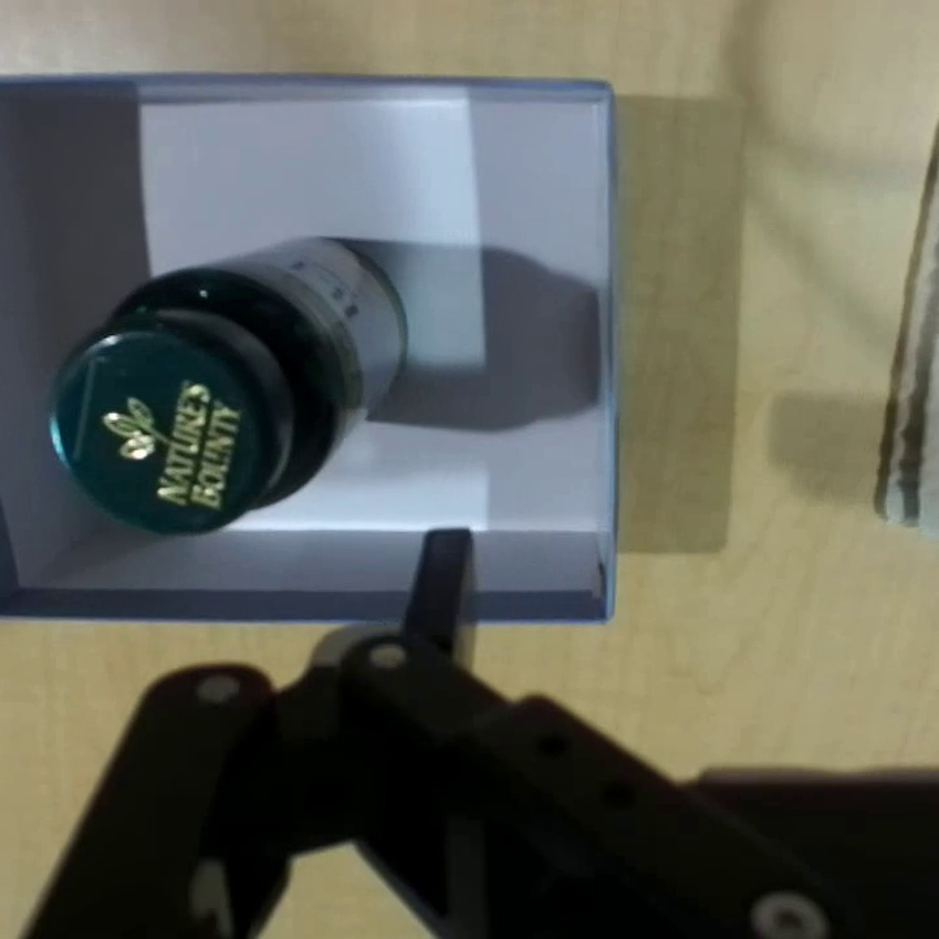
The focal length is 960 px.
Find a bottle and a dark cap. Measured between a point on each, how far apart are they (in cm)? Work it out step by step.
Bottle: at (236, 367), depth ≈ 16.1 cm
Dark cap: at (172, 395), depth ≈ 16.0 cm
Offset in the image plane ≈ 1.2 cm
Depth offset = 16.1 - 16.0 = 0.1 cm
Straight-line distance = sqrt(offset in the image plane^2 + depth offset^2) = sqrt(1.2^2 + 0.1^2) = 1.2 cm
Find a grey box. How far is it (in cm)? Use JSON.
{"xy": [74, 184], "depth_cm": 25.4}
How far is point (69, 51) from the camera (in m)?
0.25
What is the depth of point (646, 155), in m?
0.25
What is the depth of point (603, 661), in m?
0.30
